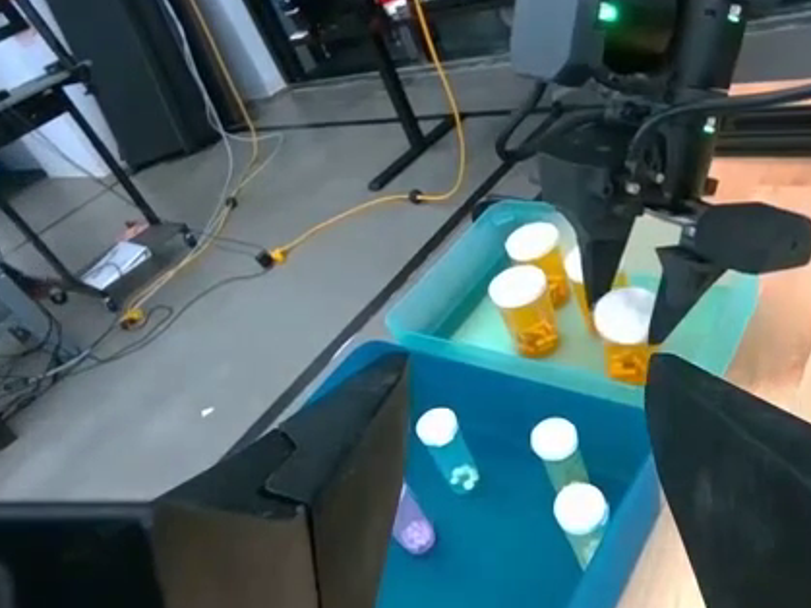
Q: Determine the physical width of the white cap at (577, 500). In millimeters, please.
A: I'd say 27 mm.
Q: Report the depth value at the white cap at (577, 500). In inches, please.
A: I'd say 13.1 in.
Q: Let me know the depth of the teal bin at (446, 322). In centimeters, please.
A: Close to 57.2 cm.
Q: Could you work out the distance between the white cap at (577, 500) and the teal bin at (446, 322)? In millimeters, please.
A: 265 mm
